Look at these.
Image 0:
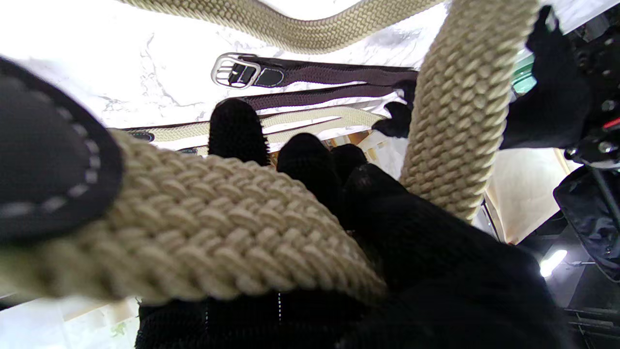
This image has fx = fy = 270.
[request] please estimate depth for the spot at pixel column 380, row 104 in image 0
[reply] Roughly 575 millimeters.
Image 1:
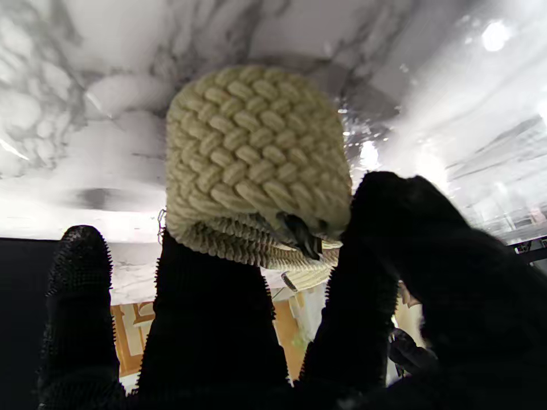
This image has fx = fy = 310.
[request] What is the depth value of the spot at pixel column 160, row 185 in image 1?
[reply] I'd estimate 125 millimeters.
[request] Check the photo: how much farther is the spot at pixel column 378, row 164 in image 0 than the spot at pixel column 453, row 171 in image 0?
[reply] 1115 millimeters.
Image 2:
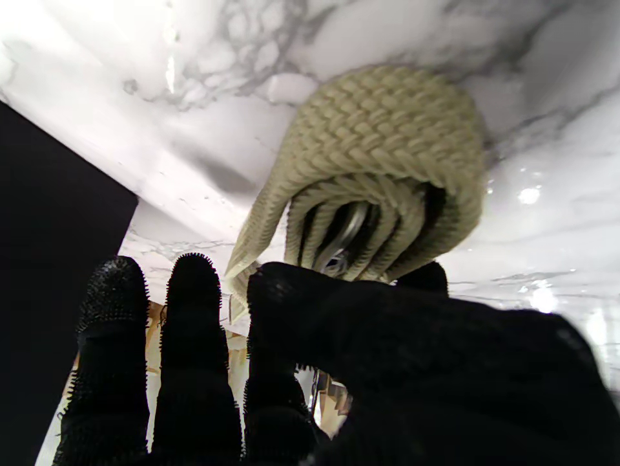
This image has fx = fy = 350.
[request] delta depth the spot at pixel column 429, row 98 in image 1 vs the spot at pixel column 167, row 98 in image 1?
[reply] Depth difference is 30 millimeters.
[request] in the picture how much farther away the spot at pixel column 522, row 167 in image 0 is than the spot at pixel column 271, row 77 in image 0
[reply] My estimate is 1995 millimeters.
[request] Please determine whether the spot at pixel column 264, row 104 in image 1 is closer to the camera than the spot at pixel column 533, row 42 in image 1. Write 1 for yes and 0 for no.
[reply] 1
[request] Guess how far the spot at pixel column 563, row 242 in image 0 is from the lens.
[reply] Around 3228 millimeters.
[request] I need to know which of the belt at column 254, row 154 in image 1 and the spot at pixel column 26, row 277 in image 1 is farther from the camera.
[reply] The spot at pixel column 26, row 277 in image 1 is more distant.
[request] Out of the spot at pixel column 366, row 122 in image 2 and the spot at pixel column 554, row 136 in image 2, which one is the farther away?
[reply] The spot at pixel column 554, row 136 in image 2 lies farther out.
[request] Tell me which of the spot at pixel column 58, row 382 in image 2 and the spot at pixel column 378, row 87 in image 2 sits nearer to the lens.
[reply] The spot at pixel column 378, row 87 in image 2, by the look of it.
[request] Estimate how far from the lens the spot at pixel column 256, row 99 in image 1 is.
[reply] About 70 millimeters.
